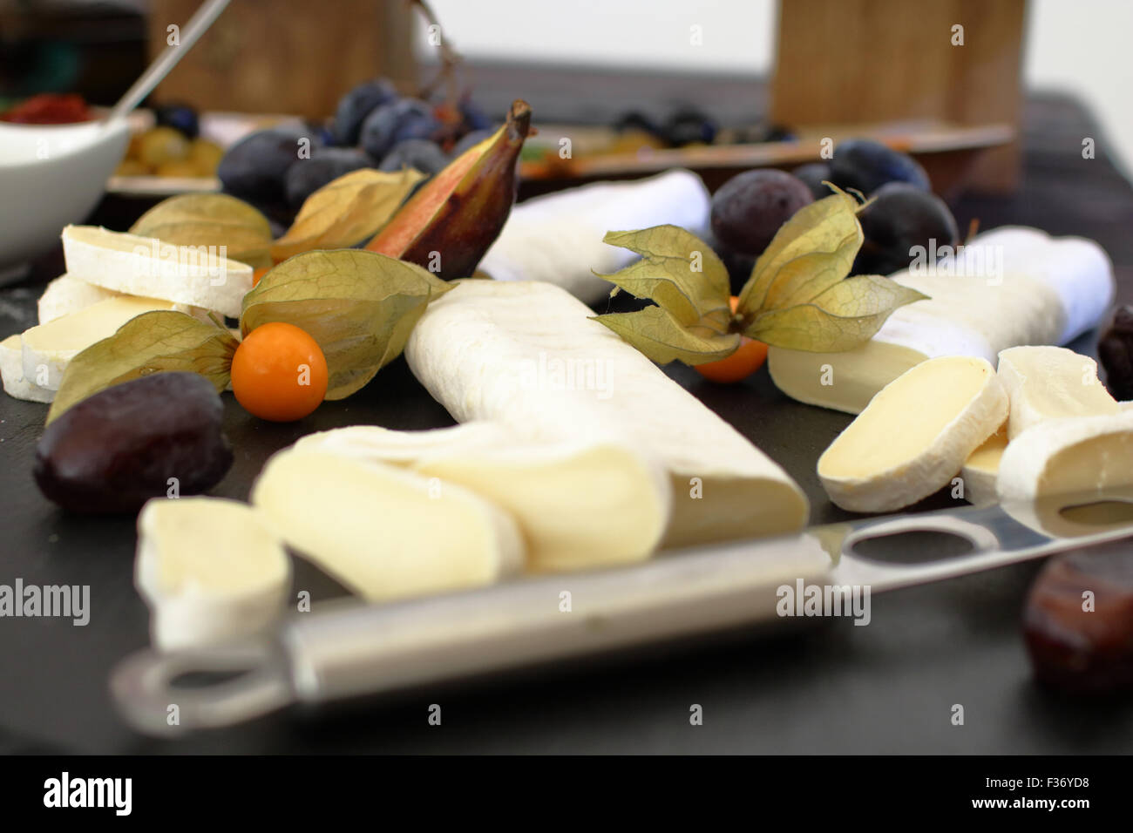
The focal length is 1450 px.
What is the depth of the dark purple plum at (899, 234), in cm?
34.5
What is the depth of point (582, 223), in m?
0.369
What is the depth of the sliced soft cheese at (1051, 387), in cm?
25.8
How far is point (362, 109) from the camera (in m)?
0.454
